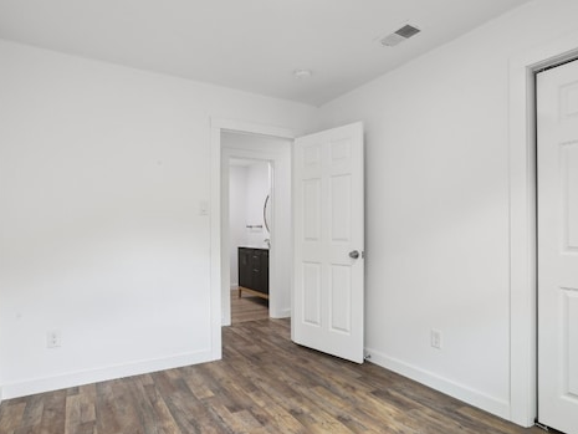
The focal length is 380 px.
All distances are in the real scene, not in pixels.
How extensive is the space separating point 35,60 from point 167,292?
6.33ft

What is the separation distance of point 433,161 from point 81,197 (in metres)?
2.59

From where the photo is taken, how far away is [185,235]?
3208 mm

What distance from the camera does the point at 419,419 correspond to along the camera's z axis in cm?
219

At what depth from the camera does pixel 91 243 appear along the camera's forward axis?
2852mm

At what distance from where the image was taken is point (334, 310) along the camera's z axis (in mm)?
3334

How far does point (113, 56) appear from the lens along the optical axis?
289 centimetres

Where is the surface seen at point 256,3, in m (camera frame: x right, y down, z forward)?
(-0.18, -1.21, 2.23)

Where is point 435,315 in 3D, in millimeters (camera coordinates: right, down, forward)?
(1053, 708, 2683)

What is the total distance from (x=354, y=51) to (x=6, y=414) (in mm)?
3318

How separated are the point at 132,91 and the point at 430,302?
110 inches

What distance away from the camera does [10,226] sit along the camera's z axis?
2.60 metres

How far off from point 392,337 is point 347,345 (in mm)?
400

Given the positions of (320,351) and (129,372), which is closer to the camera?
(129,372)

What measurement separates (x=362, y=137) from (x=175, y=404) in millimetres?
2449

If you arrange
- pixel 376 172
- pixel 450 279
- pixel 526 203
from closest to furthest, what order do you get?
1. pixel 526 203
2. pixel 450 279
3. pixel 376 172

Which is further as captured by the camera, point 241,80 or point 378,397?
point 241,80

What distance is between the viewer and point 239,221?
24.3 ft

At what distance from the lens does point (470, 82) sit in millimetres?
2519

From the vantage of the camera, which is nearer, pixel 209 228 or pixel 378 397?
pixel 378 397

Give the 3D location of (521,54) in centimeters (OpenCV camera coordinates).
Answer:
(134, -93, 222)

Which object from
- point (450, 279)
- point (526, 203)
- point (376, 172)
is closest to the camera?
point (526, 203)

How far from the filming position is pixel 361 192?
3.18m
